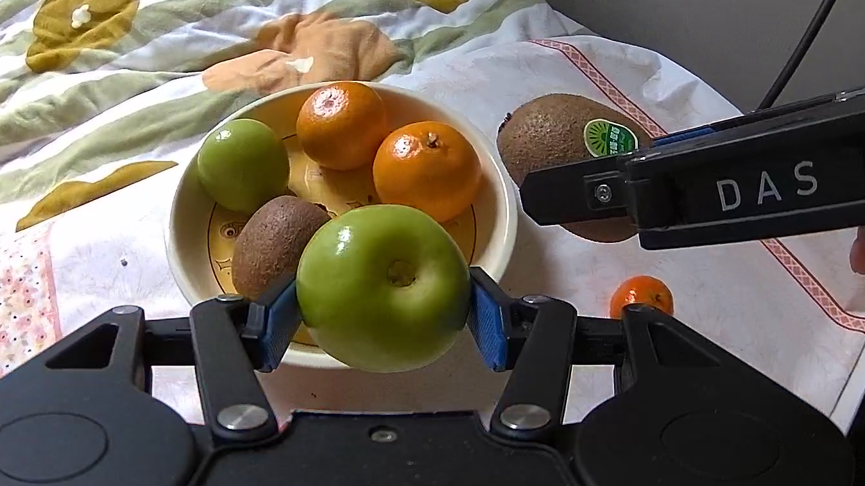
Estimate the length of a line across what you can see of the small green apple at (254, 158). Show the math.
Physical size ≈ 5.4 cm
Edge pixels: (204, 190), (282, 142)
Size in the image = √((282 − 204)² + (190 − 142)²) = 92 px
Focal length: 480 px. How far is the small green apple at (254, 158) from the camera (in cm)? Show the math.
Depth = focal length × physical size ÷ size in the image = 480 × 5.4 ÷ 92 = 28.2 cm
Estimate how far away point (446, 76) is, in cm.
39.3
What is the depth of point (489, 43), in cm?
69.2
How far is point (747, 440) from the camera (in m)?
0.045
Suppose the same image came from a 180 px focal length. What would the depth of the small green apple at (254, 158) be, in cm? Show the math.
Depth = focal length × physical size ÷ size in the image = 180 × 5.4 ÷ 92 = 10.6 cm
